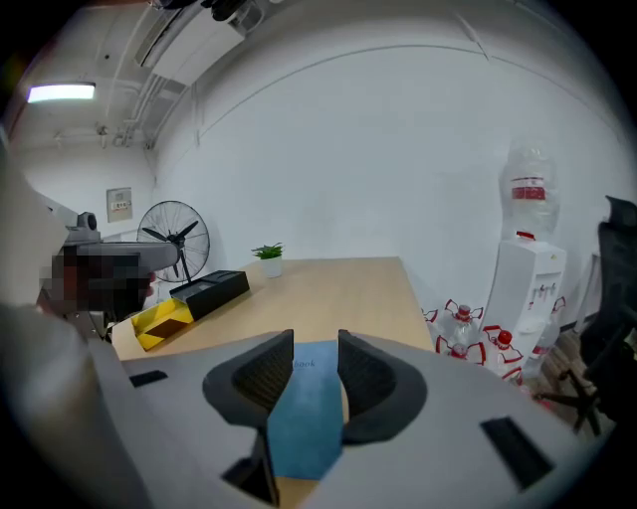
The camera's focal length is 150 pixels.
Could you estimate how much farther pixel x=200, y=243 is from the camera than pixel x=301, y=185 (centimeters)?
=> 32.3 centimeters
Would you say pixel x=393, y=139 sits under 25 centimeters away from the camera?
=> no
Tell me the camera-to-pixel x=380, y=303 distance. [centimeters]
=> 36.8 centimeters
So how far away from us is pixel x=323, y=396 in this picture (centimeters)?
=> 15.9 centimeters
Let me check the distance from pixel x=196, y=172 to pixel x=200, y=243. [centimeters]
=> 77.4 centimeters
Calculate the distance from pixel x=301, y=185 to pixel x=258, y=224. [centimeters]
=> 42.4 centimeters
